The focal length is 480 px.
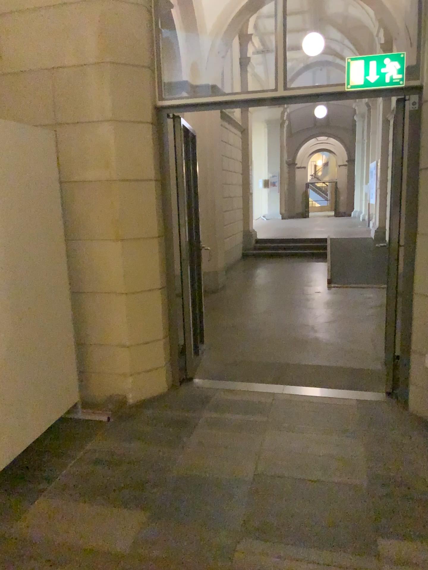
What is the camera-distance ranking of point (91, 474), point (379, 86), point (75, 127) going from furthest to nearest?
point (75, 127), point (379, 86), point (91, 474)

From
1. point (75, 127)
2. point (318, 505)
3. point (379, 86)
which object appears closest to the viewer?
point (318, 505)

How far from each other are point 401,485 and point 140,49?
3107 millimetres

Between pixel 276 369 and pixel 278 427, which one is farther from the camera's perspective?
pixel 276 369

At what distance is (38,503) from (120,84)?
2.57 meters

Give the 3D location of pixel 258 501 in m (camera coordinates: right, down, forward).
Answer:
(0.23, 1.11, 2.37)

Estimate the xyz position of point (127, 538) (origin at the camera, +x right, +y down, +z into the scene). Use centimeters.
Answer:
(-38, 116, 213)

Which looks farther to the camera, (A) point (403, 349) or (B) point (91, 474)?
(A) point (403, 349)

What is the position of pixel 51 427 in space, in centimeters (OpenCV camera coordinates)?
(-106, 98, 313)

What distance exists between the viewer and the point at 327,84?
3.20 meters

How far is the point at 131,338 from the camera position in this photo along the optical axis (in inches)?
139

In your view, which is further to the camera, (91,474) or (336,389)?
(336,389)

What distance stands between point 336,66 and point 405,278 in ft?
4.89

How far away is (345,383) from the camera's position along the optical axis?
12.3 feet

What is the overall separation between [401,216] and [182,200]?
1694 mm

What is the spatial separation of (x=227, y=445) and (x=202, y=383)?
100cm

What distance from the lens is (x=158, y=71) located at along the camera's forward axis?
3445 millimetres

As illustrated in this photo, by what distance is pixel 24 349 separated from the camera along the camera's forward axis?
2645mm

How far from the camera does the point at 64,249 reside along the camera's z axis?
132 inches

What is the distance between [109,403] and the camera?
3490 millimetres

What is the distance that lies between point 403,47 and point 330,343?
2682 mm

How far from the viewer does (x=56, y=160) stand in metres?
3.23

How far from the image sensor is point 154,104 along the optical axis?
3420mm
